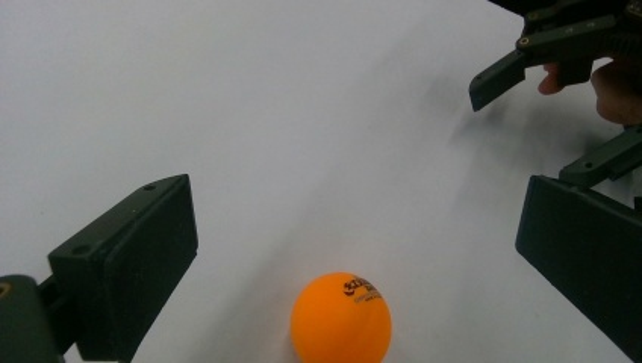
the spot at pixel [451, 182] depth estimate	0.213 meters.
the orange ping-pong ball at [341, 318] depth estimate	0.116 meters.
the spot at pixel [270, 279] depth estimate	0.156 meters.
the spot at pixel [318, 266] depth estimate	0.164 meters.
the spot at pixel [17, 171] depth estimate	0.160 meters.
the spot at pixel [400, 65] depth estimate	0.273 meters.
